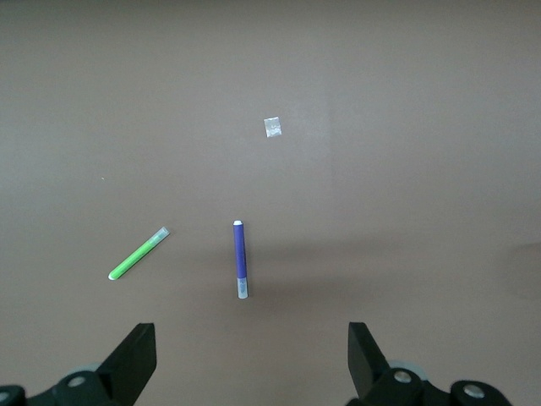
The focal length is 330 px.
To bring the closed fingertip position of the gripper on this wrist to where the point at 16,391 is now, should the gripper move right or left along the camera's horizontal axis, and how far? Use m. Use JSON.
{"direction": "left", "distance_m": 0.067}

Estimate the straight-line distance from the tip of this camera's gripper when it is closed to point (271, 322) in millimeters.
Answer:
420

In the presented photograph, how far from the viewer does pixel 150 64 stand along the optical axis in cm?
53.7

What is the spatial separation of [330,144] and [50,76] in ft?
1.587

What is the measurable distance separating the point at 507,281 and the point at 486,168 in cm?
18.8

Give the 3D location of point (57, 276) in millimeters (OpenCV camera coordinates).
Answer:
(-384, 124, 579)

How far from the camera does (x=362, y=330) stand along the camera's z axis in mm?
138

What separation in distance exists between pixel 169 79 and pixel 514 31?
1.784ft

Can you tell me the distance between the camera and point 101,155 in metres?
0.555

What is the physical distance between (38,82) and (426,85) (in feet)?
2.103

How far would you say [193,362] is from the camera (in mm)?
576

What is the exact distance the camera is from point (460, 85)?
1.670 ft

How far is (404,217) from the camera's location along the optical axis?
53.2 centimetres

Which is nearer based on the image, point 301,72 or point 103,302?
point 301,72

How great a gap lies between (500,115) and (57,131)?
2.386 ft

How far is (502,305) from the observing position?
21.02 inches

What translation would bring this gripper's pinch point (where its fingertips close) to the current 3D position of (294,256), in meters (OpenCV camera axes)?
(0.046, 0.021, 0.385)

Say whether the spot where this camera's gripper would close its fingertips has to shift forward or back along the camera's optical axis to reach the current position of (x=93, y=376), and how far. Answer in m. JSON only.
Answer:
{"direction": "back", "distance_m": 0.057}

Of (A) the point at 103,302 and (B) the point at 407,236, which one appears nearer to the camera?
(B) the point at 407,236

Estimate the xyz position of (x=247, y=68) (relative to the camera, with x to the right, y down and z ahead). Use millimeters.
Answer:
(-42, -222, 527)

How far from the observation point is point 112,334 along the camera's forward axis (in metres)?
0.582

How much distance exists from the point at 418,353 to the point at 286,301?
241 millimetres

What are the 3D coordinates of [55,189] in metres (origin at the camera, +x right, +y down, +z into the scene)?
(-0.379, -0.031, 0.565)

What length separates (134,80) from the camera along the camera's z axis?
1.773 feet

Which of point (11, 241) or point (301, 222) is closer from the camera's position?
point (301, 222)
